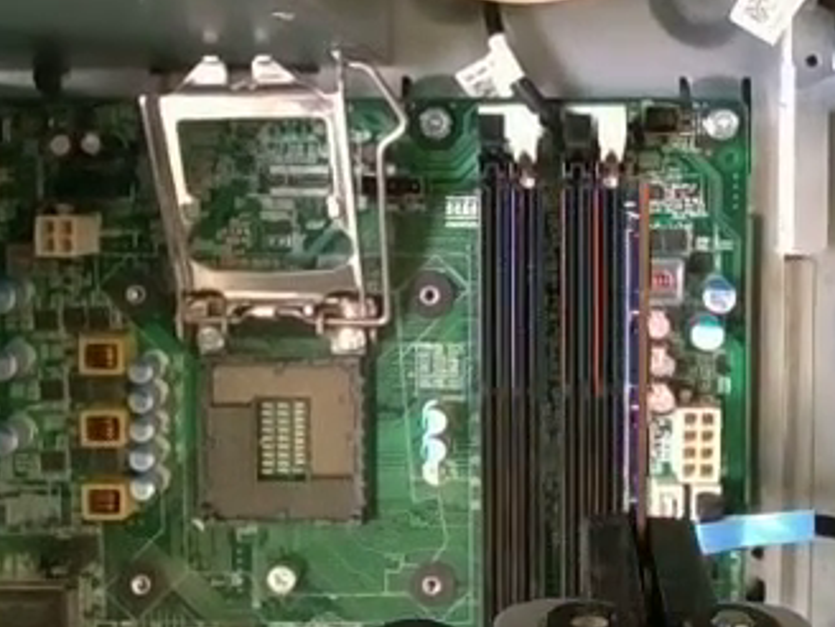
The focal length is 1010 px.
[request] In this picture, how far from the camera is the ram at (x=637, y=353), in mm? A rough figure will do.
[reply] 248 millimeters
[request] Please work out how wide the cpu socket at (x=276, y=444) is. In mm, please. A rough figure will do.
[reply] 41 millimeters
